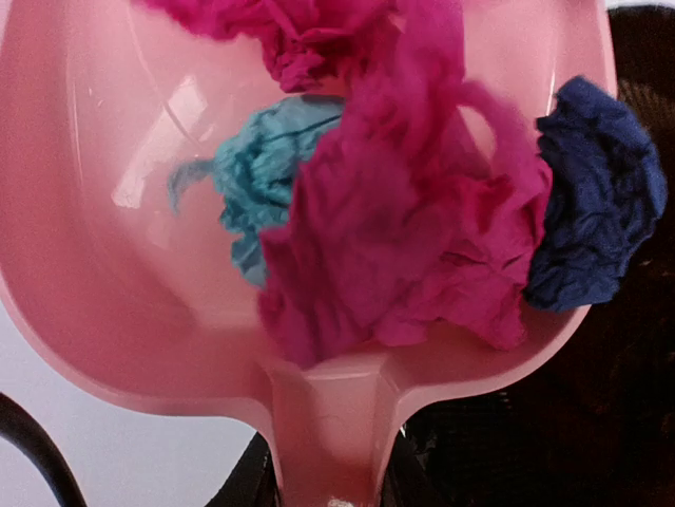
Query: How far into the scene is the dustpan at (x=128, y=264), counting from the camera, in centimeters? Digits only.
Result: 8.3
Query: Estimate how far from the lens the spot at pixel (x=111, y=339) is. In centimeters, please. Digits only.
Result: 6.9
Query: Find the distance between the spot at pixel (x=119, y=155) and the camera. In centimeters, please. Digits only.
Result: 7.8
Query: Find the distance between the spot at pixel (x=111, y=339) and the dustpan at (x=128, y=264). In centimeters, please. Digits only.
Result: 2.2
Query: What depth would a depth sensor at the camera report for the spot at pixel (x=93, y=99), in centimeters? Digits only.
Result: 7.3
